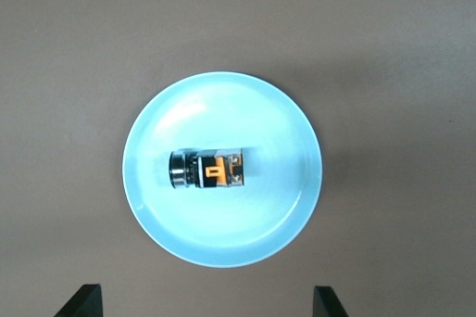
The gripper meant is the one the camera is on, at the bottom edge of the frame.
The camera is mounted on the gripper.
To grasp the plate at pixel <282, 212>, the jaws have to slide right.
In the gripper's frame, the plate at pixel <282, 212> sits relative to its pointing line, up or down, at 0.4 cm up.
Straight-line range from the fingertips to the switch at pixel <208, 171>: 16.2 cm.
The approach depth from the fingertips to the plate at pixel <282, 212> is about 19.0 cm.
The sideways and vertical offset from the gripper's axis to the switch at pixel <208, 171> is 0.8 cm left and 4.8 cm up.
